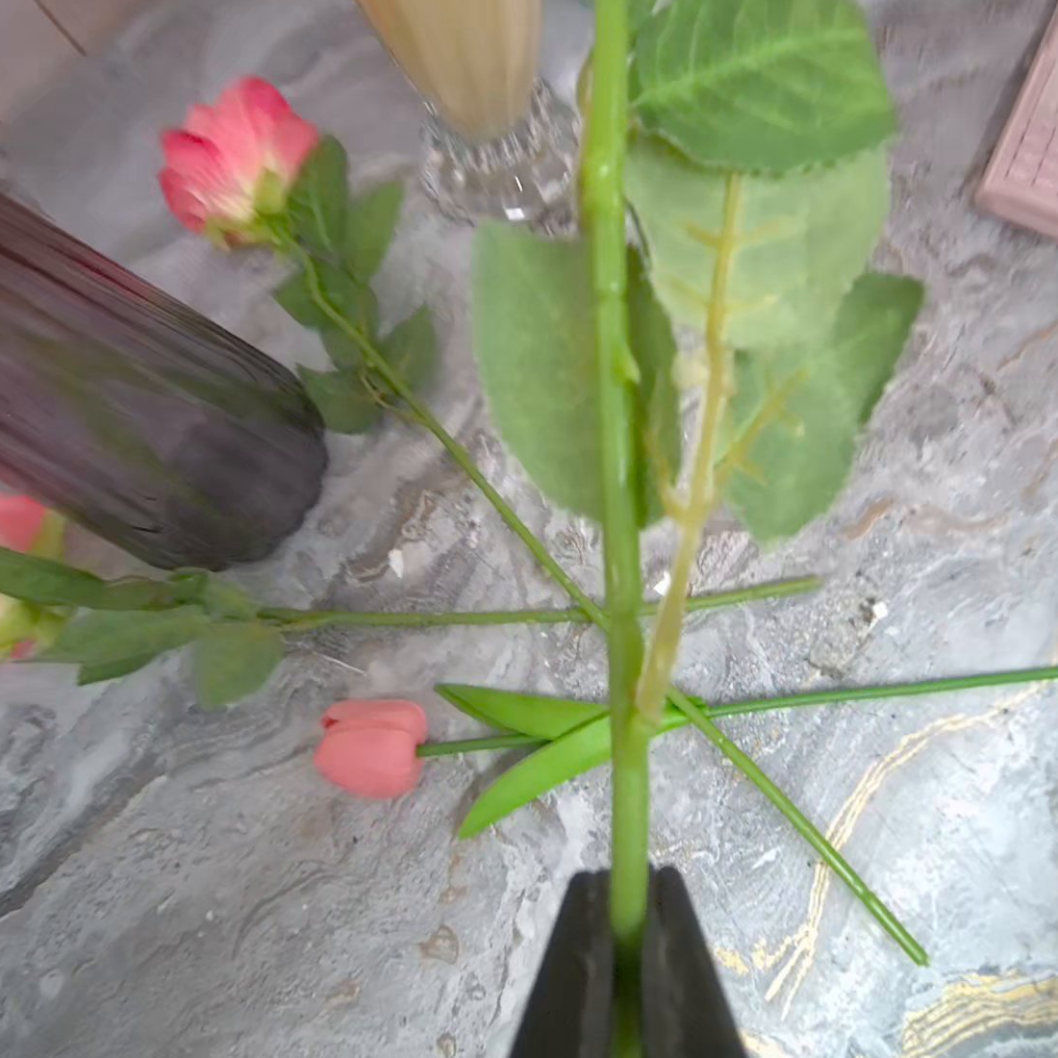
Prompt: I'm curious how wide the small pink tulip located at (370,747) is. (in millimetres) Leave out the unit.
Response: 40

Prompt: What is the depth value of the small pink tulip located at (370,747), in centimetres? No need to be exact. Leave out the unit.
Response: 26

